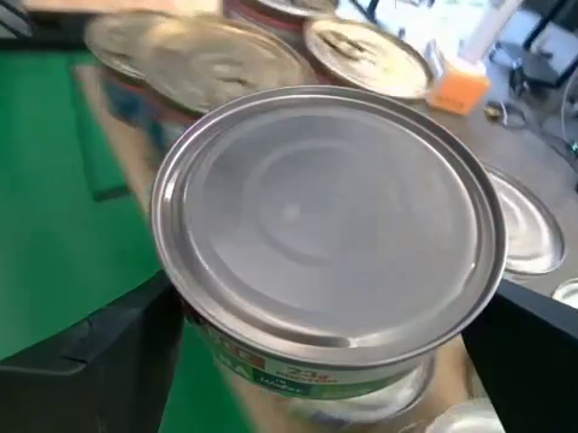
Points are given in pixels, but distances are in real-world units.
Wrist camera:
> How much distance lies between point <503, 107> and point <261, 325>, point to point?
They're about 3.169 metres apart.
> distance from camera to point <84, 213>?
Roughly 0.381 metres from the viewpoint.
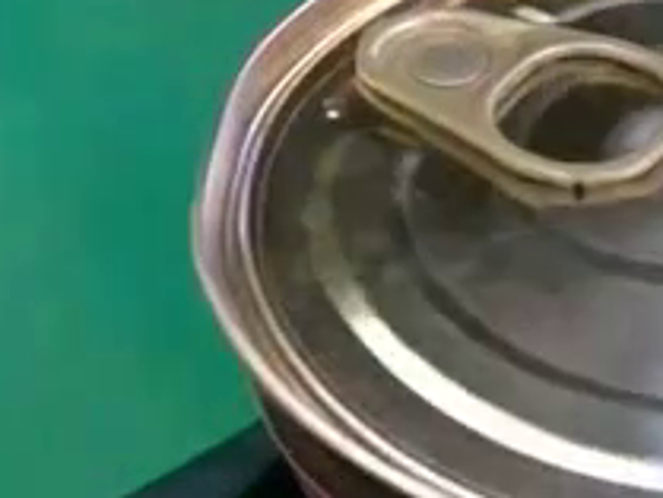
> How much distance lies between point <71, 318> and point <318, 496>, point to point?
They're about 0.079 metres apart.
> distance from camera to point <318, 496>?
Roughly 0.083 metres from the viewpoint.
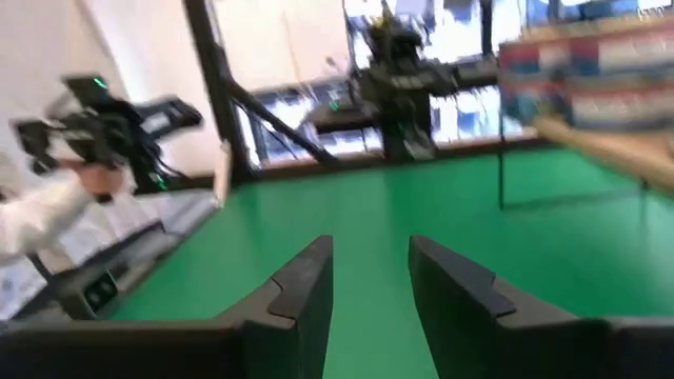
> How much distance lies between point <390, 306> and point <554, 254>, point to point?
They're about 0.209 metres apart.
> distance from camera to point <554, 254>?
Roughly 0.399 metres from the viewpoint.
